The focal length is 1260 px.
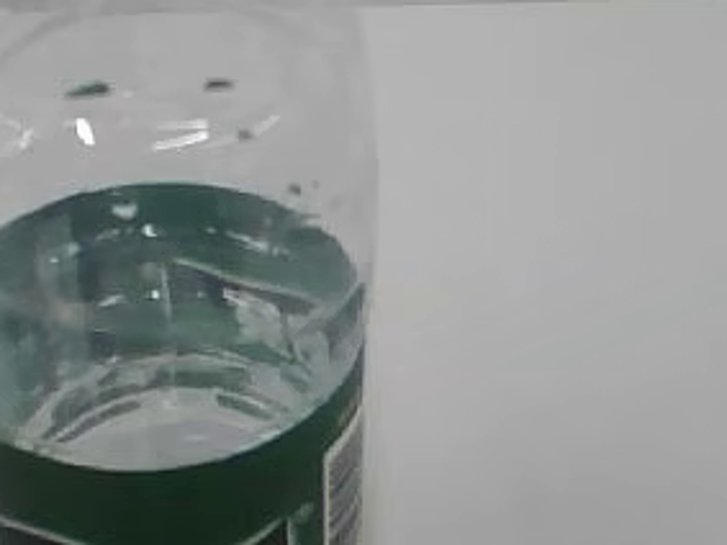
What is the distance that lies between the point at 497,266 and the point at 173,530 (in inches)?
6.73

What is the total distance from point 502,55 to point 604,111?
0.044 metres

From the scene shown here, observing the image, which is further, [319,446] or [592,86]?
[592,86]

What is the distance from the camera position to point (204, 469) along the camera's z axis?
146 mm

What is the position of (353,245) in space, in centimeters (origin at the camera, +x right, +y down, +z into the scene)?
(-0.3, -0.7, 31.5)

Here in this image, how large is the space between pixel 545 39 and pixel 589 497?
0.197 metres

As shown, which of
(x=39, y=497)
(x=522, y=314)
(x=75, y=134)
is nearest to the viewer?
(x=39, y=497)

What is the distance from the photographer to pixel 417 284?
0.303 m

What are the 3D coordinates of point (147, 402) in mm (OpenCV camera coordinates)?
(-25, 15, 142)

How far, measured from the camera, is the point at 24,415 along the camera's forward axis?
145mm

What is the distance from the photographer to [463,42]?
0.407m

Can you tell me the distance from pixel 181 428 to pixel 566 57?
27.8cm

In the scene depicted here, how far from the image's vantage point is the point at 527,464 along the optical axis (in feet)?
0.832

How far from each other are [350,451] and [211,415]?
0.029 meters

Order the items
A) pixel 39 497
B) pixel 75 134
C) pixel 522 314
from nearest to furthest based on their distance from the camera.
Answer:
1. pixel 39 497
2. pixel 522 314
3. pixel 75 134

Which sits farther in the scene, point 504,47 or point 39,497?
point 504,47

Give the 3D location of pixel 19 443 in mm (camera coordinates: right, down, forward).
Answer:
(-41, 20, 146)

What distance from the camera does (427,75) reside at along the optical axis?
0.388 meters

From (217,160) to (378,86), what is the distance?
0.062 meters

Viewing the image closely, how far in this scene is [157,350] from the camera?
0.142m

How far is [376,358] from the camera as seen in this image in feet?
0.921

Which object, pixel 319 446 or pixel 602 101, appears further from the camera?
pixel 602 101

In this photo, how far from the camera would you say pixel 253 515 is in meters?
0.153
